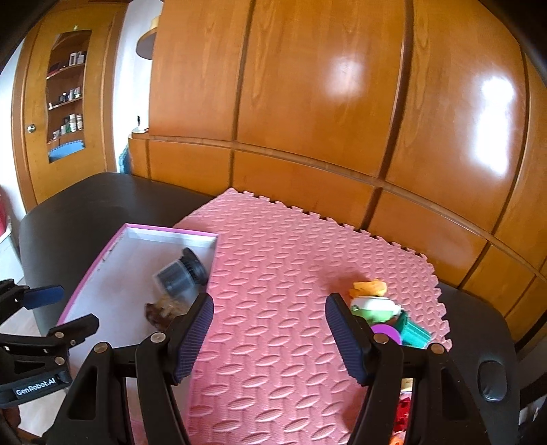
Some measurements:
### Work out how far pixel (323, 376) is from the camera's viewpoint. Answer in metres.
The z-distance from the camera to pixel (323, 376) is 0.205 m.

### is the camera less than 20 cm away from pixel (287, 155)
no

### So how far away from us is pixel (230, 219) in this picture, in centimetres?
The range from the camera to pixel (230, 219) is 44.1 cm.

